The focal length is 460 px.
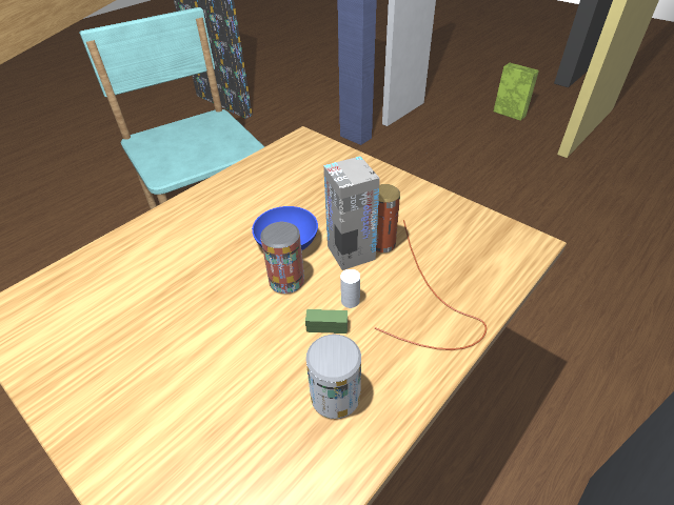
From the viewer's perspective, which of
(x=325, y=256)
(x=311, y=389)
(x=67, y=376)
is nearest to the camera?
(x=311, y=389)

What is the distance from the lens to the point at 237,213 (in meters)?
1.005

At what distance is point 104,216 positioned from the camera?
216.0 centimetres

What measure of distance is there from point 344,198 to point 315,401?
32.2 centimetres

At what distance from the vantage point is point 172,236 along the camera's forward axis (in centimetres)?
95.5

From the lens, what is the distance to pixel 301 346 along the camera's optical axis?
752 mm

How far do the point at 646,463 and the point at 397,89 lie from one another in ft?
7.265

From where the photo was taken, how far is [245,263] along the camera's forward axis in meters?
0.893

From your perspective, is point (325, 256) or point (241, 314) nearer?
point (241, 314)

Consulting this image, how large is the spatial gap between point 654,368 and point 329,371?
1429mm

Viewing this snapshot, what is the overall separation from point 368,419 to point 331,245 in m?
0.349

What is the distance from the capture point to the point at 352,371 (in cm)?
59.3

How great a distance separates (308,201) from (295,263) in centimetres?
27.5

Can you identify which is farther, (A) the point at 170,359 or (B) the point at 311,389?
(A) the point at 170,359

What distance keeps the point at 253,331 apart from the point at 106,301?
284 mm

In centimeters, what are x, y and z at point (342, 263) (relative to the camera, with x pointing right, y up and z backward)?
(1.1, -2.1, -86.0)

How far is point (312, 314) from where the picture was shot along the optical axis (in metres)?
0.761

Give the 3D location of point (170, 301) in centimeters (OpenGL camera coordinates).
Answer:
(-30.1, -8.8, -82.7)

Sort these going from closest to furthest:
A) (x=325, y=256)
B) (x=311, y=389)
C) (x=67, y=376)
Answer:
(x=311, y=389)
(x=67, y=376)
(x=325, y=256)

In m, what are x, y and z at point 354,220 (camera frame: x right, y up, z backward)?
(0.030, 0.056, -0.798)

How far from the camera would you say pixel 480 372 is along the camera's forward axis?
1.523m

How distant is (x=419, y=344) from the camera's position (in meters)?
0.746
